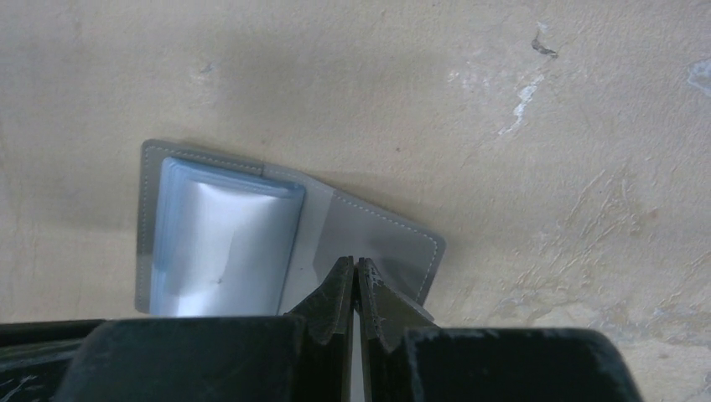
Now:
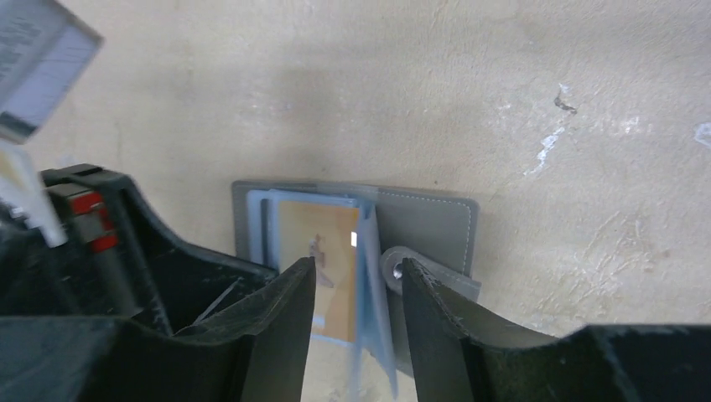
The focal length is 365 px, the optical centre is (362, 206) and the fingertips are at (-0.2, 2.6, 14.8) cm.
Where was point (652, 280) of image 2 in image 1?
[638, 244]
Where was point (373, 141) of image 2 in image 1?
[320, 104]
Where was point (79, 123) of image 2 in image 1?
out of view
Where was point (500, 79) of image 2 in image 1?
[467, 18]
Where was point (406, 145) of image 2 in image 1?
[360, 106]
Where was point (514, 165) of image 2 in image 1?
[487, 123]
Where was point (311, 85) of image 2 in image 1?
[237, 37]
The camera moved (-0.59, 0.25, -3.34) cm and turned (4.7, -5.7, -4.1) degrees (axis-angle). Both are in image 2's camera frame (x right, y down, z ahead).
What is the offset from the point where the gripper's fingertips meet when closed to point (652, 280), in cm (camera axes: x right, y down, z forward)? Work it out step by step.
Same point in image 1: (638, 244)
Lens distortion: small
With the camera's turn undone = (638, 244) rotated by (-4.7, 5.7, 4.1) degrees = (700, 302)
Parallax in x = 700 - 652 = 48 px
Pixels from centre = 700 - 362 = 338 px
Depth = (focal length × move right - pixels from centre × move ahead) / parallax = (365 × (-0.59) - 338 × (-3.34)) / 48 = (-215.35 - (-1128.92)) / 48 = 913.57 / 48 = 19.0 cm
Right of the camera ≈ 15.3 cm
Down from the camera ≈ 4.0 cm
From the fingertips = (right, down, depth) - fingertips = (15.3, 4.0, 19.0) - (-0.2, 2.6, 14.8) = (15.5, 1.4, 4.2) cm
If I closed now, would that point be between the fingertips? no
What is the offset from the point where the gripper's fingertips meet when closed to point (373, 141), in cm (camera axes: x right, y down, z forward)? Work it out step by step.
Same point in image 1: (320, 104)
Lens distortion: small
With the camera's turn undone = (320, 104) rotated by (-4.7, 5.7, 4.1) degrees = (363, 135)
Parallax in x = 363 - 373 = -10 px
Pixels from centre = 363 - 362 = 1 px
Depth = (focal length × move right - pixels from centre × move ahead) / parallax = (365 × (-0.59) - 1 × (-3.34)) / (-10) = (-215.35 - (-3.34)) / (-10) = -212.01 / (-10) = 21.2 cm
Right of the camera = (x - centre x) × depth / focal length = (373 - 362) × 21.2 / 365 = 0.6 cm
Down from the camera = (y - centre y) × depth / focal length = (141 - 206) × 21.2 / 365 = -3.8 cm
From the fingertips = (right, down, depth) - fingertips = (0.6, -3.8, 21.2) - (-0.2, 2.6, 14.8) = (0.8, -6.4, 6.4) cm
If I closed now, would that point be between the fingertips? no
